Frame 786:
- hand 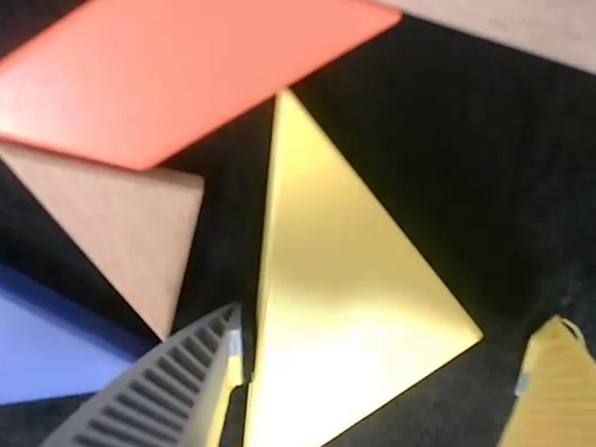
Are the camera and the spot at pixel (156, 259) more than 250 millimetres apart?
no

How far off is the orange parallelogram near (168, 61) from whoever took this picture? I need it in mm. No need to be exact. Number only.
89

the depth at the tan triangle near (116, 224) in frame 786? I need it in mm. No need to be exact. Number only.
101

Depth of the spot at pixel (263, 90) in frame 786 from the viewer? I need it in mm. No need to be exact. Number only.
94

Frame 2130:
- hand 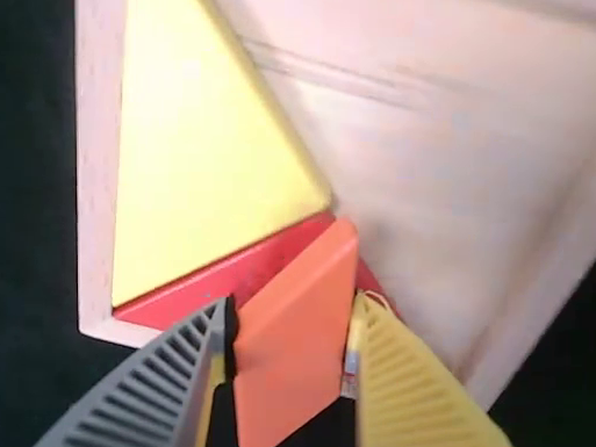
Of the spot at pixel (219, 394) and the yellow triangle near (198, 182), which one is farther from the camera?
spot at pixel (219, 394)

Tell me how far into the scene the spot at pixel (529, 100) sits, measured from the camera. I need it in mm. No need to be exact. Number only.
112

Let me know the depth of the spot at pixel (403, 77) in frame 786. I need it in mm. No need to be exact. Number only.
101

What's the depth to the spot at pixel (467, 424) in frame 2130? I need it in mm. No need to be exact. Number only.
88

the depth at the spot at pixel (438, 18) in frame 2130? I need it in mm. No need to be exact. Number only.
105

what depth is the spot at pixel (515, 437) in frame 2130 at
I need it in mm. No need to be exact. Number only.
166

